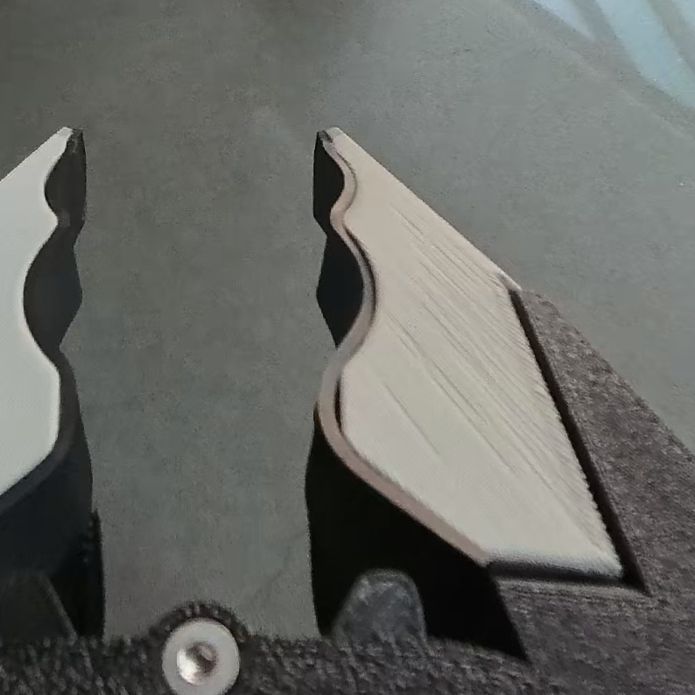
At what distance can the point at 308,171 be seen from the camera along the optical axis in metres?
0.224

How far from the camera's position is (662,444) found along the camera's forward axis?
0.084 metres

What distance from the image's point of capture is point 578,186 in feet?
0.748

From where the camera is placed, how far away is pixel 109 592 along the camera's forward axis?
0.171m

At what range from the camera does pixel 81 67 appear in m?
0.237

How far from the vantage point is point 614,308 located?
8.35 inches

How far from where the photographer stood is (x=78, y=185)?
11.3 centimetres

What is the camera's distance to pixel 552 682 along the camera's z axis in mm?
64
